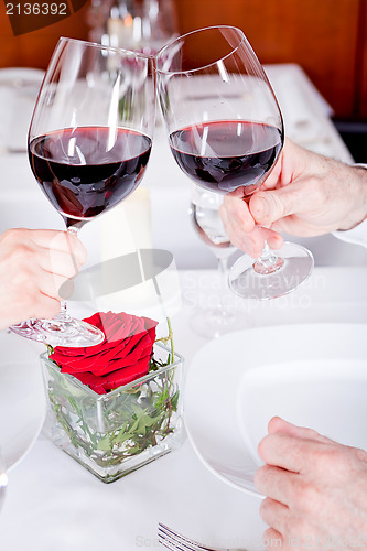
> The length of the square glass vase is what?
My estimate is 0.099 metres.
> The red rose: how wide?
Best guess: 0.074 metres.
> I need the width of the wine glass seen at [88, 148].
Probably around 0.084 metres.
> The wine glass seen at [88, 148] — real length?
Approximately 0.210 metres.
